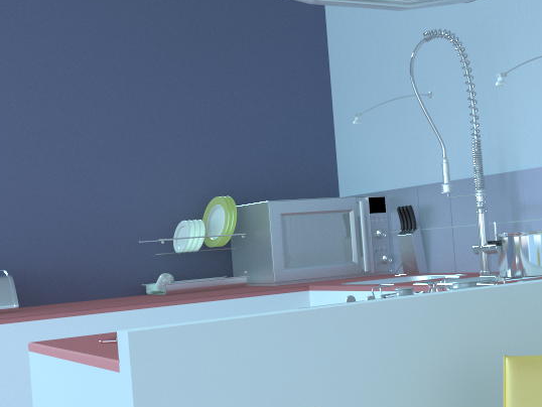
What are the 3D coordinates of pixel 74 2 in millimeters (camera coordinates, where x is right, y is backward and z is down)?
(-810, -3705, -824)

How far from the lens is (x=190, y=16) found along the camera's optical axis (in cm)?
397

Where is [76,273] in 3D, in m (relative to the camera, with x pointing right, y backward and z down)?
(-0.79, -3.61, 0.29)

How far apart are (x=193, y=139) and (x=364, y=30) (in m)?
0.92

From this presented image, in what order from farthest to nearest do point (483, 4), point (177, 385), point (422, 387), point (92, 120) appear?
1. point (92, 120)
2. point (483, 4)
3. point (422, 387)
4. point (177, 385)

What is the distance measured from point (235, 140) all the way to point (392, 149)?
700 mm

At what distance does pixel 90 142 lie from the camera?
3688 mm

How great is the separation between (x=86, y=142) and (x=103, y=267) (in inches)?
20.4

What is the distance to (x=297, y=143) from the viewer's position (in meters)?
4.20

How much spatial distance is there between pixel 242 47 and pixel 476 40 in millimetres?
1103

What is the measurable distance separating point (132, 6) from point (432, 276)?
169 cm

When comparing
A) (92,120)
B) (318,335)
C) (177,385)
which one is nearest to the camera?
(177,385)

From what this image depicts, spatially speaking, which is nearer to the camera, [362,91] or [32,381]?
[32,381]

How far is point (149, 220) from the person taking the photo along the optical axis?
149 inches

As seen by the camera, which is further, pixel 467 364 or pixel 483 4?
pixel 483 4

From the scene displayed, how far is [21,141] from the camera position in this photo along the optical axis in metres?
3.54

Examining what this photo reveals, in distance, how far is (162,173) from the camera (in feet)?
12.6

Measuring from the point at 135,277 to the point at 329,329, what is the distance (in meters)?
2.26

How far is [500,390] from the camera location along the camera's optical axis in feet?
5.83

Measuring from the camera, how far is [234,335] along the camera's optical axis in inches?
58.5

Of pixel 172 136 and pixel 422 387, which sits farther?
pixel 172 136

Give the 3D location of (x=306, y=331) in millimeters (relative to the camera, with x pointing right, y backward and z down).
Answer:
(63, -1560, 225)

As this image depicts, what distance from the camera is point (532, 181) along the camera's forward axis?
3.24m
